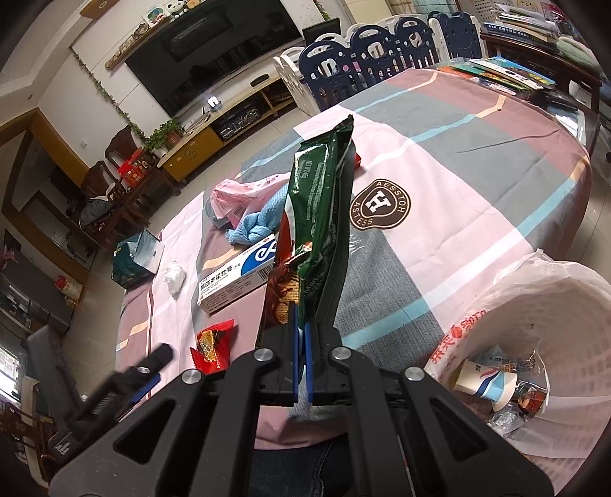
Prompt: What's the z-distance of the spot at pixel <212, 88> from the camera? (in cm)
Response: 194cm.

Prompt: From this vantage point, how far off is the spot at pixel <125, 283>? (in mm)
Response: 460mm.

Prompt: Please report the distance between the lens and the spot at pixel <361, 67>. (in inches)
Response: 46in.

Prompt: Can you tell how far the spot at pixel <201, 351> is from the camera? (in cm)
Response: 25cm.

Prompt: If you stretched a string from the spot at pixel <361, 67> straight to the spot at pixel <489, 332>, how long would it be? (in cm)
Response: 163cm.

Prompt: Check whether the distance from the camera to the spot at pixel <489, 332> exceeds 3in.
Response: Yes.

